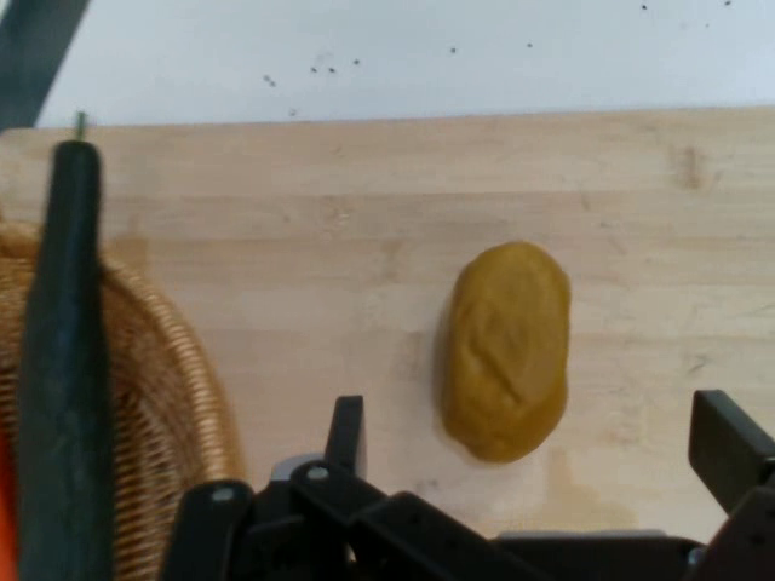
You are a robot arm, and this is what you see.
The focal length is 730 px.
<question>Is the width of the yellow-brown potato above 2 cm?
1: Yes
2: No</question>
<answer>1: Yes</answer>
<question>Work out how long the yellow-brown potato is.
1: 9.5 cm
2: 5.8 cm</question>
<answer>1: 9.5 cm</answer>
<question>Now find how far the yellow-brown potato near (504,393) is from the cucumber near (63,396).
1: 16.9 cm
2: 36.6 cm
3: 7.9 cm
4: 78.9 cm</question>
<answer>1: 16.9 cm</answer>
<question>From the camera, how far is the cucumber?
1: 38.7 cm
2: 27.4 cm</question>
<answer>2: 27.4 cm</answer>
